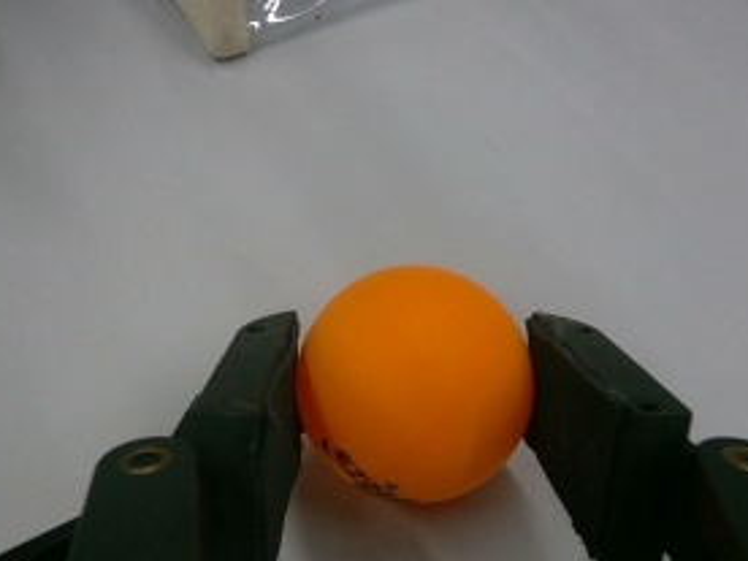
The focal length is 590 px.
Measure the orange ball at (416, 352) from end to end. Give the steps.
Physical span ≈ 3.2 cm
Edge pixels: (416, 266), (416, 500)
Apparent span = 500 − 266 = 234 px
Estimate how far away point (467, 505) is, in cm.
11.3
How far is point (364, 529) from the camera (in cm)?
11.0
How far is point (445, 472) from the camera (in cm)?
7.5
